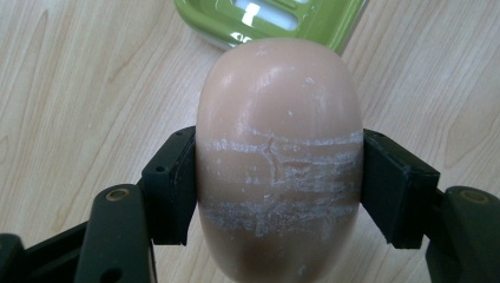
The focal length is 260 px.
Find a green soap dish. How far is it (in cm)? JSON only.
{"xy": [282, 20], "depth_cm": 15.1}
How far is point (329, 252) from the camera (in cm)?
7.9
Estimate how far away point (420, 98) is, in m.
0.159
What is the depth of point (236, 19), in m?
0.151
